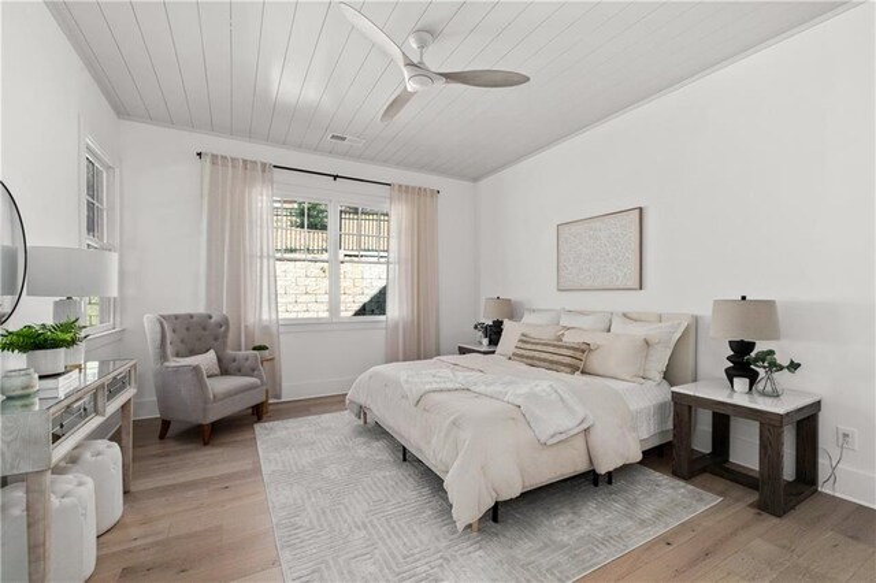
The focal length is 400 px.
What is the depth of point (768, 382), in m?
2.557
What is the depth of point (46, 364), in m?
1.812
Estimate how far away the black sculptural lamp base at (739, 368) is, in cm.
266.0
